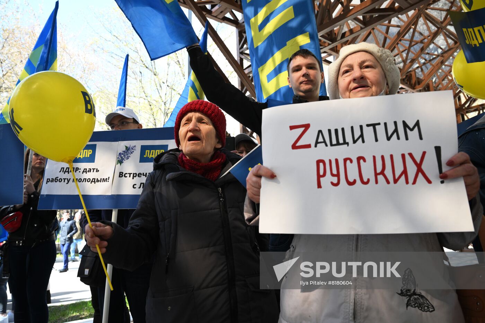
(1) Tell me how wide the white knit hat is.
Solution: 0.7 feet
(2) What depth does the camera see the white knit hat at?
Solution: 5.2 feet
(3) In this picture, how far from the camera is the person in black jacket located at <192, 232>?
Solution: 6.1 feet
